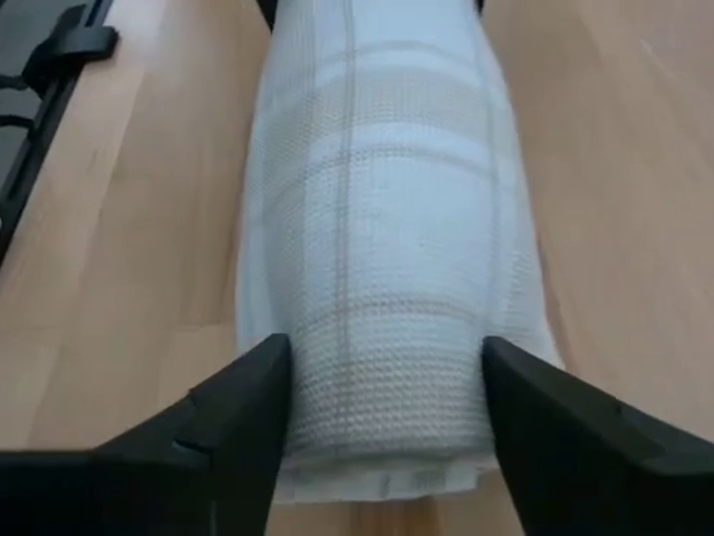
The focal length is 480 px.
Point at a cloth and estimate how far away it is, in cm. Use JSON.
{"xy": [390, 268], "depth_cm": 10.1}
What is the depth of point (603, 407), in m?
0.072
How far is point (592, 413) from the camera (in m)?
0.070
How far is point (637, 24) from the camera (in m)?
0.223
